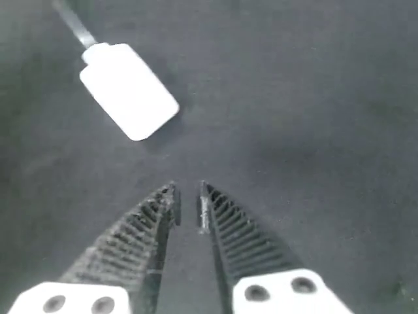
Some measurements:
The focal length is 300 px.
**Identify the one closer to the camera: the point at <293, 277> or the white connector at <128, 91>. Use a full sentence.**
In the comparison between the point at <293, 277> and the white connector at <128, 91>, the closer to the camera is the point at <293, 277>.

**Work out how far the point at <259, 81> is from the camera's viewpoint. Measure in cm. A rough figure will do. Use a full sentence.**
The range from the camera to the point at <259, 81> is 19 cm.

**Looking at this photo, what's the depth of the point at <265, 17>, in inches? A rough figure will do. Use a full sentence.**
The point at <265, 17> appears at a camera distance of 7 in.

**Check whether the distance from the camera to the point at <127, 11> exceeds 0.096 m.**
yes

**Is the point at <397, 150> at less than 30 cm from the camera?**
yes

